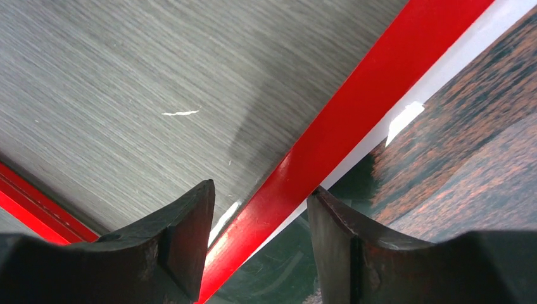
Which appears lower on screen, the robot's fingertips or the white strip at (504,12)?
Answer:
The robot's fingertips
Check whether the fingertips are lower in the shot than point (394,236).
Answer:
No
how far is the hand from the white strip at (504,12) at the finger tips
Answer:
About 126 mm
